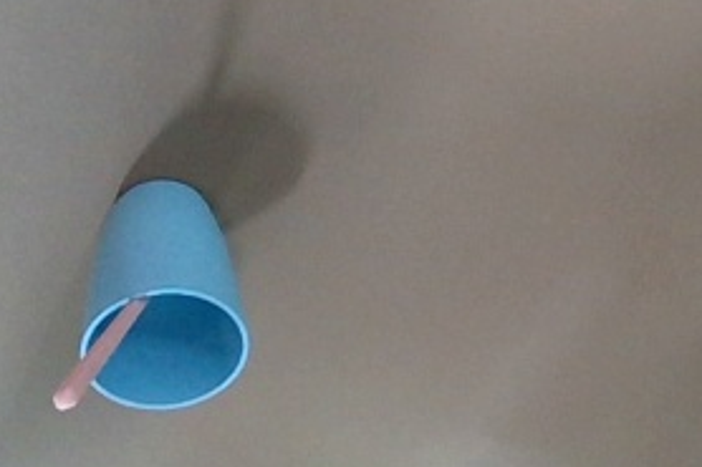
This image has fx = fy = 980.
**Question:** In a 1x2 grid whose cells are indexed by increasing x, which cell contains the blue cup, column 0 or column 1?
**Answer:** column 0

**Question:** If the camera pans right, will the blue cup drift toward the middle of the frame?
**Answer:** no

